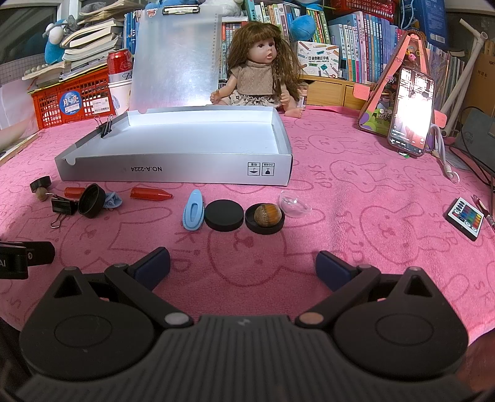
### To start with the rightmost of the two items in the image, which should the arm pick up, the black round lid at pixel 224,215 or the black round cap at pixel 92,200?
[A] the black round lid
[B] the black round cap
A

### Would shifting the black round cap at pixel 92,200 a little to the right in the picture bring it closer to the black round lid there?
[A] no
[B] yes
B

